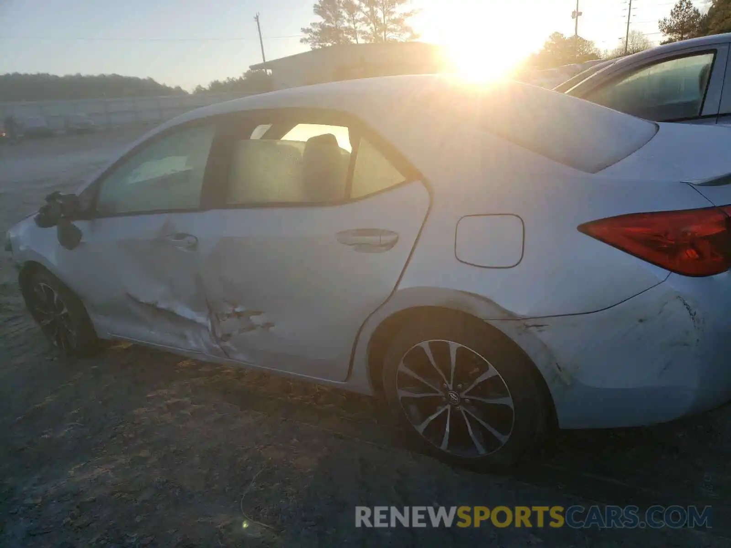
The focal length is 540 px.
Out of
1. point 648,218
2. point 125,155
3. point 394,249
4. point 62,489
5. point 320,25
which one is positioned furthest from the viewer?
point 320,25

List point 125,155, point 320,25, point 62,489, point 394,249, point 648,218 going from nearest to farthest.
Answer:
point 648,218 → point 394,249 → point 62,489 → point 125,155 → point 320,25

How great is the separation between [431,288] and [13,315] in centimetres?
434

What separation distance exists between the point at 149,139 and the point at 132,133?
30.3m

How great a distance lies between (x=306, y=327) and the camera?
2484mm

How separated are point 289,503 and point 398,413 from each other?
0.60 metres

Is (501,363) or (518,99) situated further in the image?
(518,99)

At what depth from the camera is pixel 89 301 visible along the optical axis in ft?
11.3

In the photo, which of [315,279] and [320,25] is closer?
[315,279]

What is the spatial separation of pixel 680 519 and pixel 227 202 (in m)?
2.31

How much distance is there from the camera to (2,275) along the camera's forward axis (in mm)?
5887

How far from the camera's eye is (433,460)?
96.2 inches

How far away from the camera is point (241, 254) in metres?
2.54

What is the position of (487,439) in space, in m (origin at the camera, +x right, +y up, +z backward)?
(0.51, -0.69, -2.25)

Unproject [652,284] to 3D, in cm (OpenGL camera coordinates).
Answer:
(93, -3, -175)

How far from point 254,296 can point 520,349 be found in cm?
126

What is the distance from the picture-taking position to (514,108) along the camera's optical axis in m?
2.41

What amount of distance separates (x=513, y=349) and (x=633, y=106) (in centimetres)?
342

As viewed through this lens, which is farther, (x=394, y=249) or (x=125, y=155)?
(x=125, y=155)

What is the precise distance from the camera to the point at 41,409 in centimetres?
322

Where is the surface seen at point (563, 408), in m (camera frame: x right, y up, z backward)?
(0.73, -0.50, -1.99)

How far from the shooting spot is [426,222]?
2049 millimetres

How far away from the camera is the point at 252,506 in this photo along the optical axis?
228 centimetres
